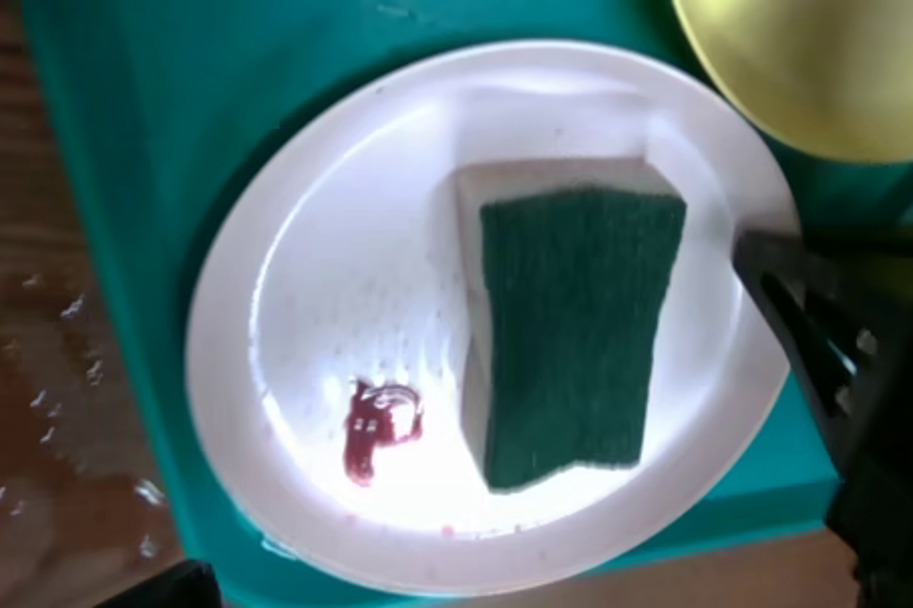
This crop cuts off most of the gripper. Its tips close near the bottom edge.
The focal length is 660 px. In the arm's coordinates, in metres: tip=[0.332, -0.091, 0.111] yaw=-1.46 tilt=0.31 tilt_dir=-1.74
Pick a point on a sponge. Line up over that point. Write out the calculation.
Sponge: at (584, 240)
Going straight down, the gripper lands at: (420, 278)
Gap right in the picture ≈ 0.039 m
Gap up in the picture ≈ 0.019 m
Picture right, in the arm's axes = (cos(yaw), sin(yaw)) = (cos(-1.46), sin(-1.46)) = (0.111, -0.994)
Picture up, in the arm's axes = (-sin(yaw), cos(yaw)) = (0.994, 0.111)
Move = gap right * picture right + gap up * picture up = 0.039 * (0.111, -0.994) + 0.019 * (0.994, 0.111) = (0.023, -0.037) m
New position = tip + move = (0.332, -0.091) + (0.023, -0.037) = (0.355, -0.128) m
Distance to move = sqrt(0.023^2 + (-0.037)^2) = 0.044 m
Lined up before the move (within 0.02 m)? 0.044 >= 0.02, so no
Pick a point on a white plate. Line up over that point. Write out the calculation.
White plate: at (328, 300)
Going straight down, the gripper lands at: (420, 278)
Gap right in the picture ≈ -0.027 m
Gap up in the picture ≈ -0.004 m
Picture right, in the arm's axes = (cos(yaw), sin(yaw)) = (cos(-1.46), sin(-1.46)) = (0.111, -0.994)
Picture up, in the arm's axes = (-sin(yaw), cos(yaw)) = (0.994, 0.111)
Move = gap right * picture right + gap up * picture up = -0.027 * (0.111, -0.994) + (-0.004) * (0.994, 0.111) = (-0.007, 0.026) m
New position = tip + move = (0.332, -0.091) + (-0.007, 0.026) = (0.325, -0.065) m
Distance to move = sqrt((-0.007)^2 + 0.026^2) = 0.027 m
Lined up before the move (within 0.02 m)? 0.027 >= 0.02, so no
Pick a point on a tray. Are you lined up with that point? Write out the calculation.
Tray: at (186, 81)
Going straight down, the gripper lands at: (420, 278)
Gap right in the picture ≈ -0.050 m
Gap up in the picture ≈ 0.056 m
Picture right, in the arm's axes = (cos(yaw), sin(yaw)) = (cos(-1.46), sin(-1.46)) = (0.111, -0.994)
Picture up, in the arm's axes = (-sin(yaw), cos(yaw)) = (0.994, 0.111)
Move = gap right * picture right + gap up * picture up = -0.050 * (0.111, -0.994) + 0.056 * (0.994, 0.111) = (0.050, 0.056) m
New position = tip + move = (0.332, -0.091) + (0.050, 0.056) = (0.382, -0.035) m
Distance to move = sqrt(0.050^2 + 0.056^2) = 0.075 m
Lined up (within 0.02 m)? 0.075 >= 0.02, so no
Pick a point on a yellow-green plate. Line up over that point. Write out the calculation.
Yellow-green plate: at (879, 81)
Going straight down, the gripper lands at: (420, 278)
Gap right in the picture ≈ 0.145 m
Gap up in the picture ≈ 0.050 m
Picture right, in the arm's axes = (cos(yaw), sin(yaw)) = (cos(-1.46), sin(-1.46)) = (0.111, -0.994)
Picture up, in the arm's axes = (-sin(yaw), cos(yaw)) = (0.994, 0.111)
Move = gap right * picture right + gap up * picture up = 0.145 * (0.111, -0.994) + 0.050 * (0.994, 0.111) = (0.066, -0.139) m
New position = tip + move = (0.332, -0.091) + (0.066, -0.139) = (0.398, -0.230) m
Distance to move = sqrt(0.066^2 + (-0.139)^2) = 0.154 m
Lined up before the move (within 0.02 m)? 0.154 >= 0.02, so no
